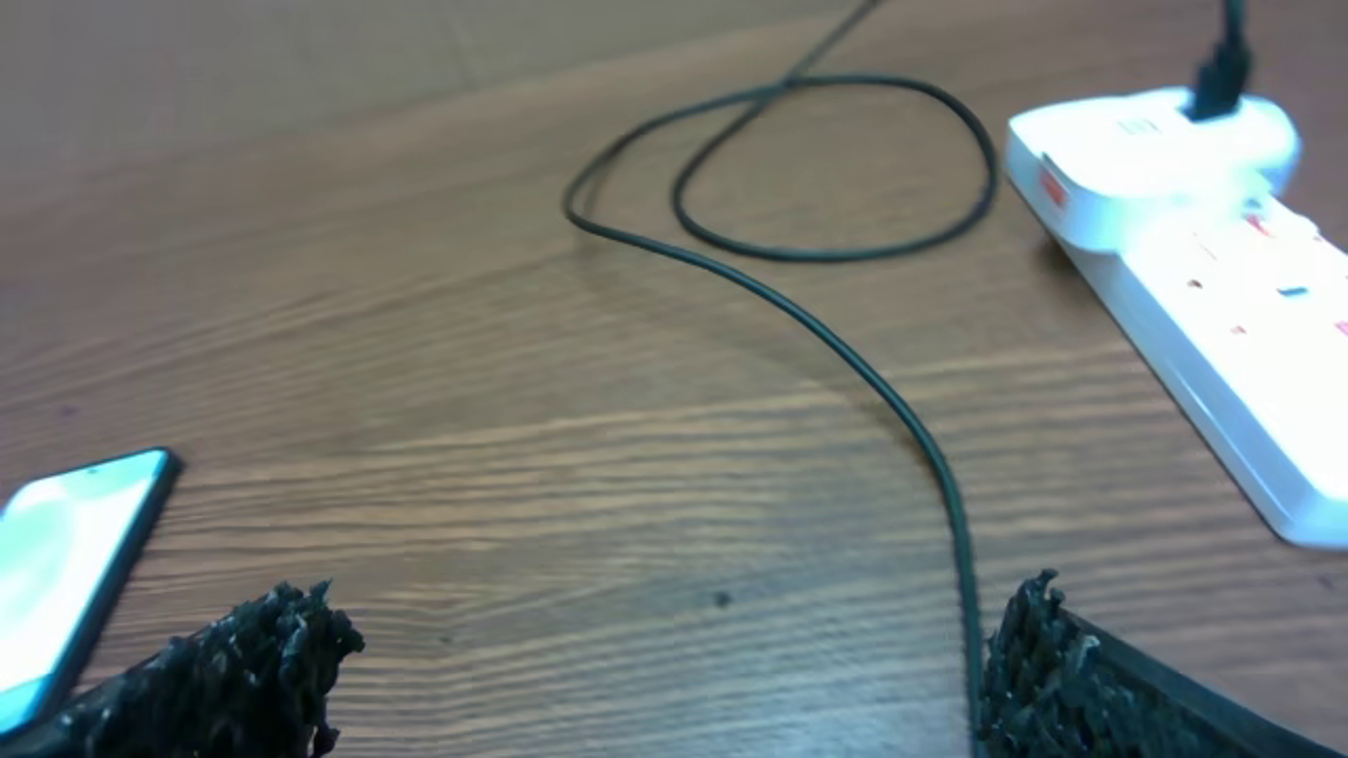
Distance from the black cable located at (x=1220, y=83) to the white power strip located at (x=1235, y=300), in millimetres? That's roughly 69 mm.
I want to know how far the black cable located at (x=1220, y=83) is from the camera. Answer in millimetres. That's 213 mm.
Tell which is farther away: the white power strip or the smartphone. The smartphone is further.
